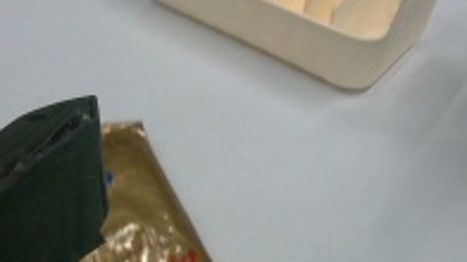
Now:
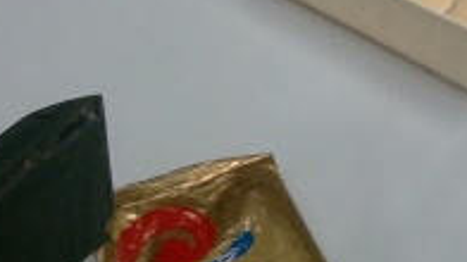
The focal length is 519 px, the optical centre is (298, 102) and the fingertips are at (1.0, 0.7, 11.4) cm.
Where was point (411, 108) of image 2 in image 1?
[277, 96]
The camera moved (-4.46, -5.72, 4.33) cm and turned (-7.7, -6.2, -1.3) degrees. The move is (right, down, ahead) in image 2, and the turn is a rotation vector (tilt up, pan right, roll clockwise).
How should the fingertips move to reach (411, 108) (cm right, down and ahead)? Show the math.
Same point in image 1: (277, 96)
Lens distortion: small
Without the rotation = (277, 96) rotated by (7.7, 6.2, 1.3) degrees = (334, 26)
Disparity in y = 26 - 108 = -82 px
Pixels from centre = 26 - 102 = -76 px
Depth = (focal length * move down - pixels from centre * move ahead) / disparity = (519 * (-5.72) - (-76) * 4.33) / (-82) = (-2968.68 - (-329.08)) / (-82) = -2639.6 / (-82) = 32.2 cm
Right of the camera = (x - centre x) * depth / focal length = (411 - 298) * 32.2 / 519 = 7.0 cm
Down from the camera = (y - centre y) * depth / focal length = (108 - 102) * 32.2 / 519 = 0.4 cm
From the fingertips = (right, down, depth) - fingertips = (7.0, 0.4, 32.2) - (1.0, 0.7, 11.4) = (6.0, -0.3, 20.8) cm
Between the fingers? no
